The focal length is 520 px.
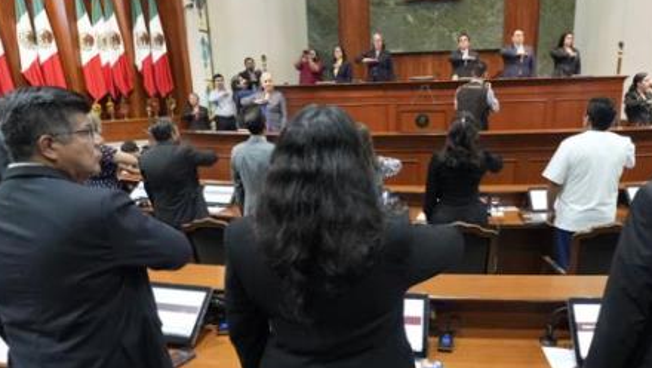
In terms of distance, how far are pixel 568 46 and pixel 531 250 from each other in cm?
504

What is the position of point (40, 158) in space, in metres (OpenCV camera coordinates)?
(-0.71, -0.05, 1.39)

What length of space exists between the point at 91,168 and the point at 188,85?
25.9 ft

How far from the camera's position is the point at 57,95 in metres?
1.43

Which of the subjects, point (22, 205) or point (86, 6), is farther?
point (86, 6)

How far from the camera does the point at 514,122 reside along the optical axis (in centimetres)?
673

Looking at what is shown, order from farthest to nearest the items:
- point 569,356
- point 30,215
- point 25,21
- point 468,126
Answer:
point 25,21
point 468,126
point 569,356
point 30,215

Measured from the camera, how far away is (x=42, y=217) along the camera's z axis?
1310mm

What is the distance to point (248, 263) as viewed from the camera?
3.60 ft

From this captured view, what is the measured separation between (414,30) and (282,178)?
10307 mm

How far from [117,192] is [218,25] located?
28.3 ft

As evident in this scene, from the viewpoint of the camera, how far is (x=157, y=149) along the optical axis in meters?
3.97

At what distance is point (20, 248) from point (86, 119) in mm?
372

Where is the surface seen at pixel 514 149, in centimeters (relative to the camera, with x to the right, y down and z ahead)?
(207, -35, 554)

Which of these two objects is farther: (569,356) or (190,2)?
(190,2)

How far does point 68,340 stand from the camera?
54.2 inches

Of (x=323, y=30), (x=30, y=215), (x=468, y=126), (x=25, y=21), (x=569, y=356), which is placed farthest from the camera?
(x=323, y=30)

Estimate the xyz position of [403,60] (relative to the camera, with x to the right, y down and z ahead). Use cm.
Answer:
(166, -245, 1087)

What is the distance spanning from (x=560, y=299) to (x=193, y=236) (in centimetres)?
236

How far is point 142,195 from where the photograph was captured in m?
5.37

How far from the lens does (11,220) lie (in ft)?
4.37

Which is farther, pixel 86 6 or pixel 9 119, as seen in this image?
pixel 86 6

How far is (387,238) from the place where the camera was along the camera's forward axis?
1.04m
